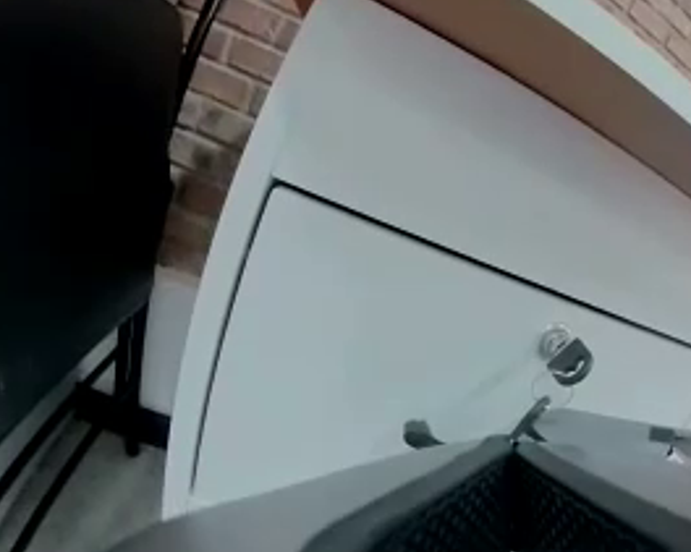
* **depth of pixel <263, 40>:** 66.2 centimeters
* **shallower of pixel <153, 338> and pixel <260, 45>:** Pixel <260, 45>
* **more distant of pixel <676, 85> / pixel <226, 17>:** Pixel <226, 17>
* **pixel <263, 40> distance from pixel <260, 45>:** 1.0 centimeters
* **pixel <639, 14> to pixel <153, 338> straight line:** 124.0 centimeters
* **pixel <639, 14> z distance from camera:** 60.9 centimeters
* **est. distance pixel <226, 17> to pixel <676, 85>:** 74.3 centimeters
